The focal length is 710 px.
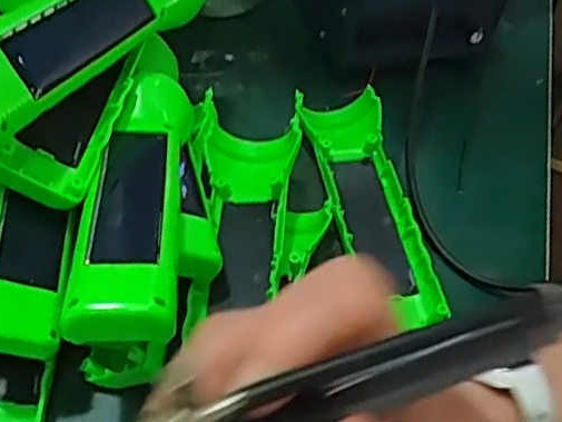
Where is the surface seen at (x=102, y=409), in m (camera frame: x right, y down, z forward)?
(-0.085, 0.094, 0.335)

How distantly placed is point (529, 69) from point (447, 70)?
6.3cm

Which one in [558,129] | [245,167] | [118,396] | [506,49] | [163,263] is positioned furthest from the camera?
[558,129]

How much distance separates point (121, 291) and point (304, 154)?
196 millimetres

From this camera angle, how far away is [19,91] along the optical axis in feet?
0.940

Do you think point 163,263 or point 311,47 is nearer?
point 163,263

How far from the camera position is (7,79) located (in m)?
0.283

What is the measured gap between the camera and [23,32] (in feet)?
0.969

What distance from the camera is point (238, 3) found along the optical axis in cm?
50.5

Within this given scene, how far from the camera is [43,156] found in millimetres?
320

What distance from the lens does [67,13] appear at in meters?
0.318

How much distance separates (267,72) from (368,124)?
0.299ft

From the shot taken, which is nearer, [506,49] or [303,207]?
[303,207]

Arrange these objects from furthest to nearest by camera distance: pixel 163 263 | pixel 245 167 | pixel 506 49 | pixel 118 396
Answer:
pixel 506 49
pixel 245 167
pixel 118 396
pixel 163 263

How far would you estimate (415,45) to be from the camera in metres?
0.453

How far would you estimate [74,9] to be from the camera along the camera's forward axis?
0.322 metres

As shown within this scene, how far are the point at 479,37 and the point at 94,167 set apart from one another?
0.268 metres

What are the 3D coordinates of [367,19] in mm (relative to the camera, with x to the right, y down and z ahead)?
(55, -122, 450)

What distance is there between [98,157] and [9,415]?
0.407 ft

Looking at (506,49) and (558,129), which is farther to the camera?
(558,129)

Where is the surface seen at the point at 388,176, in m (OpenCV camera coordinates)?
(0.063, -0.020, 0.411)

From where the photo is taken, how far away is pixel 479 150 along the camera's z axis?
0.518 m

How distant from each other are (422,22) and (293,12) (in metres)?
0.102
